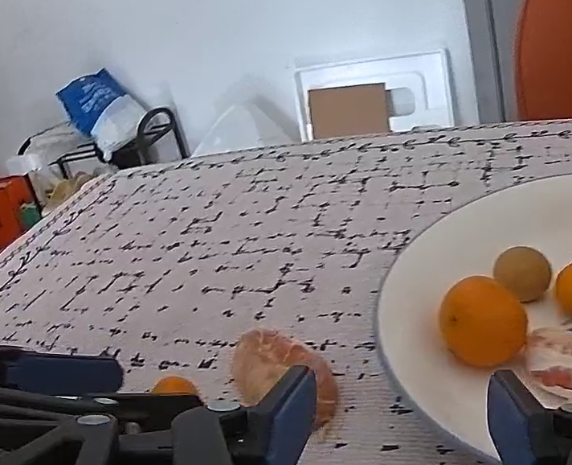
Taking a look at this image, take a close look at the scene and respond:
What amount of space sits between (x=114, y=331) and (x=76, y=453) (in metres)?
0.27

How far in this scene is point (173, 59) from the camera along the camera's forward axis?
1.95 m

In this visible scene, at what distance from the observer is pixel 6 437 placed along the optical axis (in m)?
0.15

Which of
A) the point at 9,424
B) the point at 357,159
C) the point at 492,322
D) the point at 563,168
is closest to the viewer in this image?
the point at 9,424

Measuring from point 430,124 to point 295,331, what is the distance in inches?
59.18

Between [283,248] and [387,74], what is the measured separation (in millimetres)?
1423

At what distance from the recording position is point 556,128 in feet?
1.47

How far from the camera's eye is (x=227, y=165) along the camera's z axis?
55.8cm

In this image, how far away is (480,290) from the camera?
227mm

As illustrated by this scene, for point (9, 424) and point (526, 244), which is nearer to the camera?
point (9, 424)

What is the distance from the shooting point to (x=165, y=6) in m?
1.86

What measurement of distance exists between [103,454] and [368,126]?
5.644 feet

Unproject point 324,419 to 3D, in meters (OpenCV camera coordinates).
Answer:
(0.015, 0.078, 0.242)

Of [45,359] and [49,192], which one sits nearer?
[45,359]

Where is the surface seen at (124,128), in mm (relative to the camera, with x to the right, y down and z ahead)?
(-547, -341, 1937)

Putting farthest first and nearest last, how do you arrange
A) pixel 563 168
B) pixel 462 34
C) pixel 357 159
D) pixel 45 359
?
pixel 462 34, pixel 357 159, pixel 563 168, pixel 45 359

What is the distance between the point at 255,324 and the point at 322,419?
87 millimetres

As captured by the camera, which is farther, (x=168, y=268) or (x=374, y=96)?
(x=374, y=96)

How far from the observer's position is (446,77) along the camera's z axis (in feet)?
5.35

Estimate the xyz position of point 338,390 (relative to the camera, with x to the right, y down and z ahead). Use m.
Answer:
(0.022, 0.070, 0.259)

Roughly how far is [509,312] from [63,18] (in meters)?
2.17

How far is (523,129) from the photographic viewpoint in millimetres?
459

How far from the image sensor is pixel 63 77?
2.14 metres
